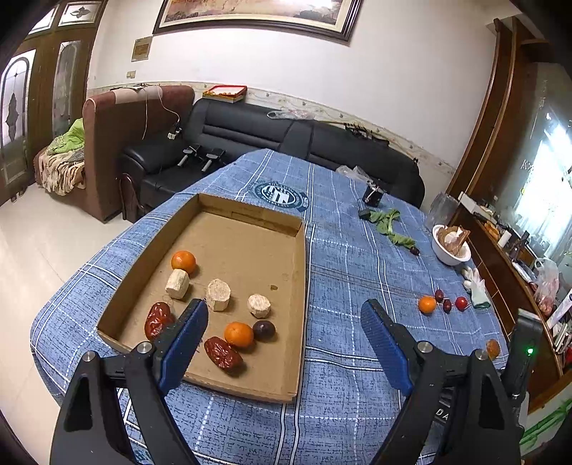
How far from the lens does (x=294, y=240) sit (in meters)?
0.40

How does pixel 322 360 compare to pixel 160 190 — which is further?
pixel 160 190

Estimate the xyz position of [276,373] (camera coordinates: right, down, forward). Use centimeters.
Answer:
(-0.9, 14.4, 20.8)

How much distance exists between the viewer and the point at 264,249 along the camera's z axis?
1.184 ft

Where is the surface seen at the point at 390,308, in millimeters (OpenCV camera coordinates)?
(181, 116, 331)

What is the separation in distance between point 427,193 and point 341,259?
63.16 inches

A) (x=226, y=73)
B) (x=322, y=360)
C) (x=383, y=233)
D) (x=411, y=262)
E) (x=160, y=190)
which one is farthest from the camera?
(x=226, y=73)

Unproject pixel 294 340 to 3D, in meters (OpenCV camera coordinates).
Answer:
(0.011, 0.111, 0.227)

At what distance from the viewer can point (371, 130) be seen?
4.654 ft

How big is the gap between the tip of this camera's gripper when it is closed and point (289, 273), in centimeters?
20.5

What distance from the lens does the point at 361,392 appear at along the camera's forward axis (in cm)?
20.4

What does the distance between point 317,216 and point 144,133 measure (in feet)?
4.81

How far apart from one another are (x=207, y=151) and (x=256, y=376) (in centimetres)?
147.8

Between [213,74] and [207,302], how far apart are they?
1964 millimetres

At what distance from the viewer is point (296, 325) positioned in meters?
0.24

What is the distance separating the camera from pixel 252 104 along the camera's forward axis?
4.720ft

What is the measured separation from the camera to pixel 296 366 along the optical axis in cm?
19.3

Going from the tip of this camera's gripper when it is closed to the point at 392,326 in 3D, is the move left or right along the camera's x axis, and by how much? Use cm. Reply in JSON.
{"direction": "right", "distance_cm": 4.6}

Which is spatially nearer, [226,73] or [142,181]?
[142,181]

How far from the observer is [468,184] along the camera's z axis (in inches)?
41.43

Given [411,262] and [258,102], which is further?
[258,102]

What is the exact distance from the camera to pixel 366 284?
36.5cm

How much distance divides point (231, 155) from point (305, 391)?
4.745 ft

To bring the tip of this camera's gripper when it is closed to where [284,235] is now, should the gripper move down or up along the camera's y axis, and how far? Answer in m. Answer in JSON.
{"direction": "up", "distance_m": 0.044}

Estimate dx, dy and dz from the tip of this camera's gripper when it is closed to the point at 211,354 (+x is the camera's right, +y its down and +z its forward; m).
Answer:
(-0.072, 0.078, 0.058)

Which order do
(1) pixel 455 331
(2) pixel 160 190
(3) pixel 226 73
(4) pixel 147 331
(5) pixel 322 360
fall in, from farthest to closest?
(3) pixel 226 73, (2) pixel 160 190, (1) pixel 455 331, (5) pixel 322 360, (4) pixel 147 331

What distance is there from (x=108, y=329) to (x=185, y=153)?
1423 millimetres
